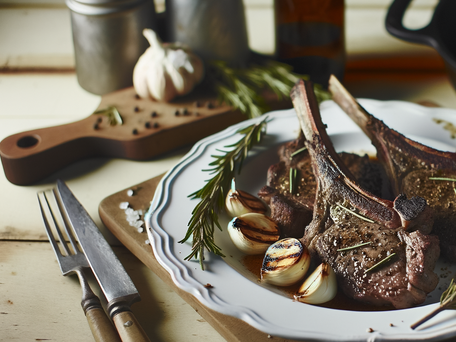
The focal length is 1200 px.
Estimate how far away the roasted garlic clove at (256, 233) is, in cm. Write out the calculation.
Edges: (228, 233), (279, 233)
Actual size ≈ 3.7 cm
Apparent size = 279 - 228 = 51 px
Depth = focal length * actual size / apparent size = 1200 * 3.7 / 51 = 87.1 cm
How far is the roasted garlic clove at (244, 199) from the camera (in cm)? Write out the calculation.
Edges: (225, 205), (266, 205)
Actual size ≈ 3.1 cm
Apparent size = 266 - 225 = 41 px
Depth = focal length * actual size / apparent size = 1200 * 3.1 / 41 = 90.7 cm
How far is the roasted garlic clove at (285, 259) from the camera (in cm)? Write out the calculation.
Edges: (262, 261), (310, 261)
Actual size ≈ 3.4 cm
Apparent size = 310 - 262 = 48 px
Depth = focal length * actual size / apparent size = 1200 * 3.4 / 48 = 85.0 cm
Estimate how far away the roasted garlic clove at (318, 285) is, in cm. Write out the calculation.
Edges: (330, 265), (297, 300)
Actual size ≈ 3.4 cm
Apparent size = sqrt((330 - 297)^2 + (300 - 265)^2) = 48 px
Depth = focal length * actual size / apparent size = 1200 * 3.4 / 48 = 85.0 cm
